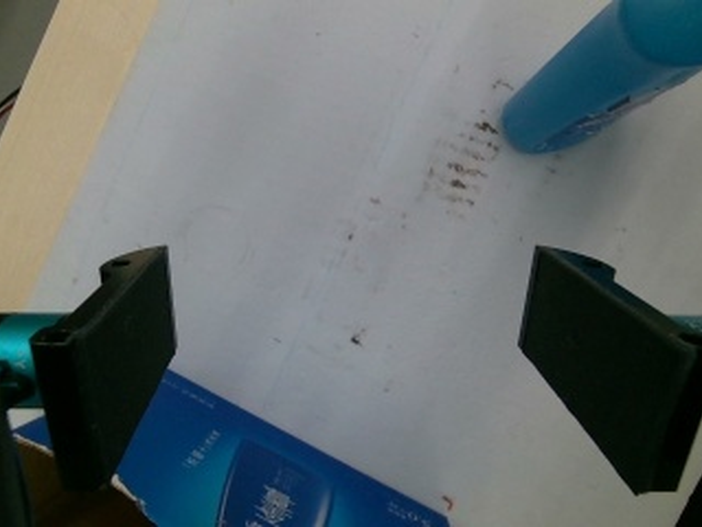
Please determine whether the box near 281,471 is closer to the camera than the surface at 501,69. Reply YES or NO. -> YES
Please determine whether the surface at 207,317 is closer to the camera than the surface at 183,473. Reply YES or NO. -> NO
Please determine whether the surface at 145,227 is closer to the camera than the surface at 86,334. Reply YES or NO. -> NO
Checking: how far is the box near 281,471 from the surface at 145,227, in inches? A rough figure will do. -> around 8 inches
Give the depth of the surface at 159,139 relative to the camera. Give it in inches. A rough figure will do. -> around 14 inches
I'd like the distance from the camera to the surface at 218,31. Give it in inches. A rough figure will do. -> around 14 inches
dist the surface at 501,69 to the surface at 86,334, in inches? A rough figure will do. -> around 14 inches
Measure the surface at 207,317 to the surface at 183,473, straight line. Give it in inches. A rough figure will do. -> around 5 inches
